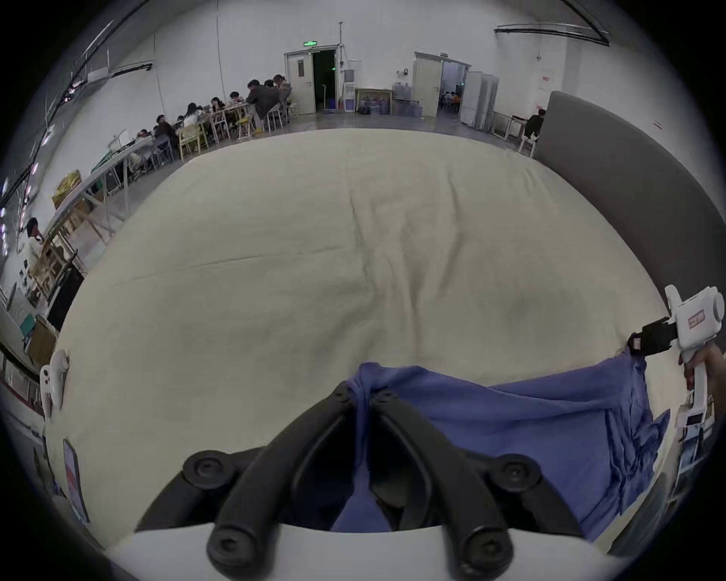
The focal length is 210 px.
the surface at (x=535, y=349) depth from viewpoint: 19.0 cm
the surface at (x=188, y=253) observed depth: 28.4 cm
camera depth of the surface at (x=328, y=261): 26.6 cm
the surface at (x=193, y=207) camera distance: 38.5 cm
proximity winner the surface at (x=309, y=292) vs the surface at (x=412, y=244): the surface at (x=309, y=292)
distance between the surface at (x=535, y=349) and the surface at (x=188, y=253): 52.2 cm
